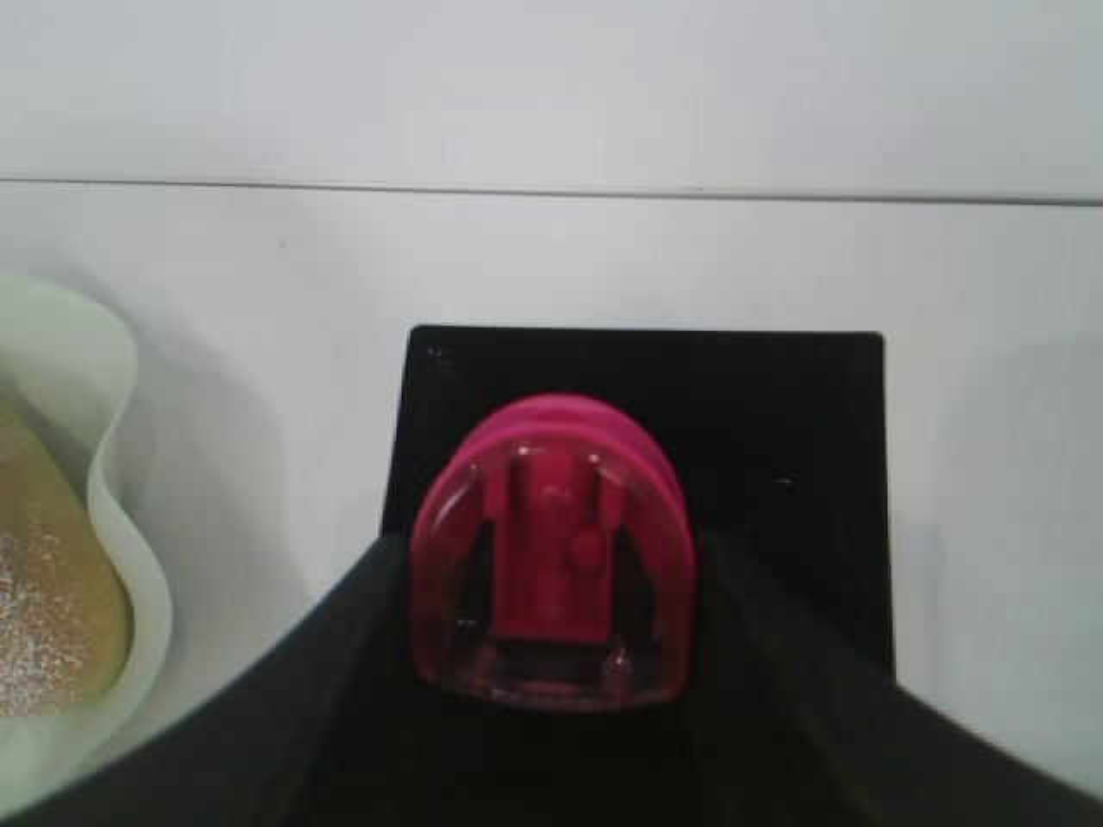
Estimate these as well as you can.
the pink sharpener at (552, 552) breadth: 36 millimetres
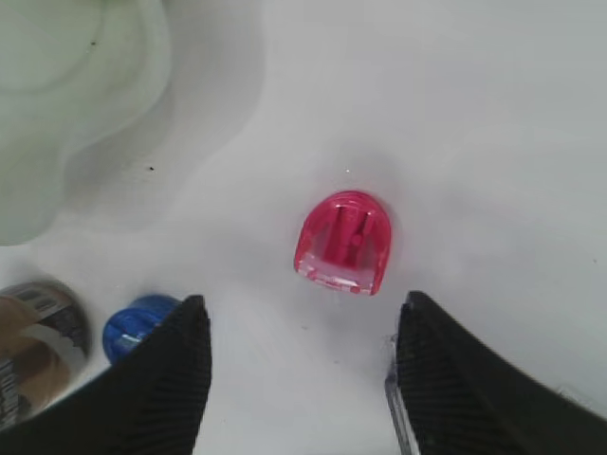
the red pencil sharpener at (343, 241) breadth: 36 millimetres
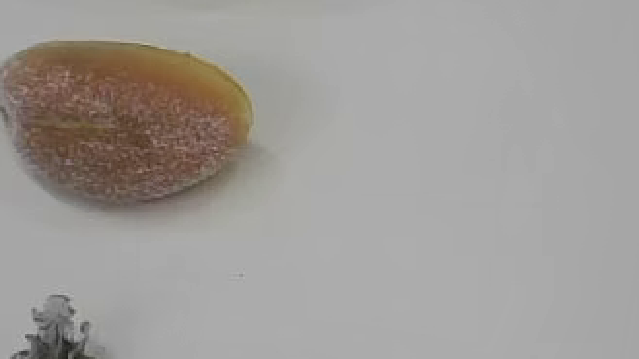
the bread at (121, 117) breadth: 70 millimetres
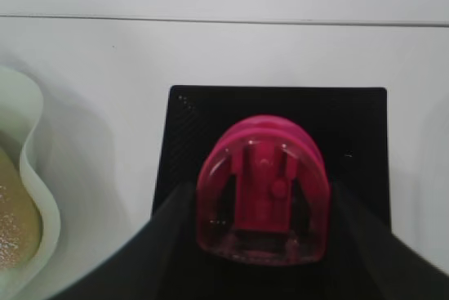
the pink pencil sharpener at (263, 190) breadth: 36 millimetres
